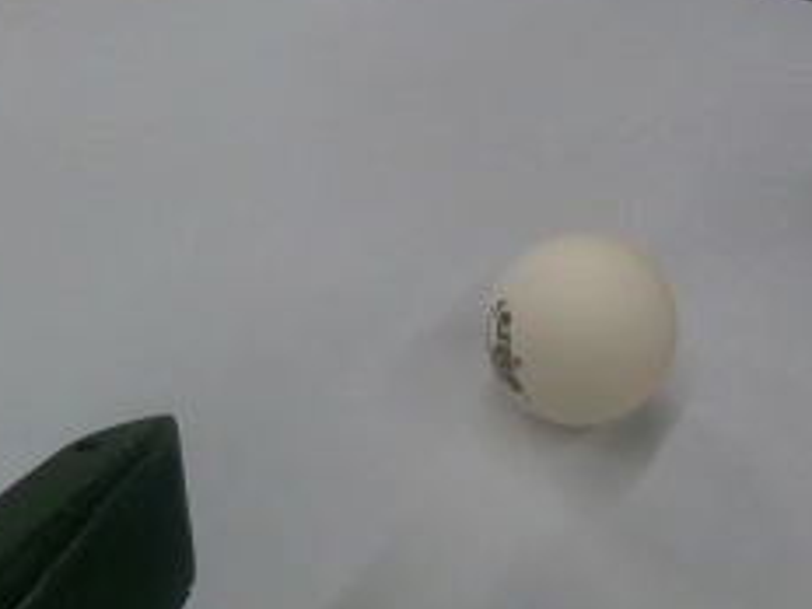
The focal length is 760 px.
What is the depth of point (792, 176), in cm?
25.7
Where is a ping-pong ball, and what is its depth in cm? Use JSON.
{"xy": [582, 313], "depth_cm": 14.4}
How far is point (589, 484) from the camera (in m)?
0.159
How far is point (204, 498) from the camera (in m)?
0.147
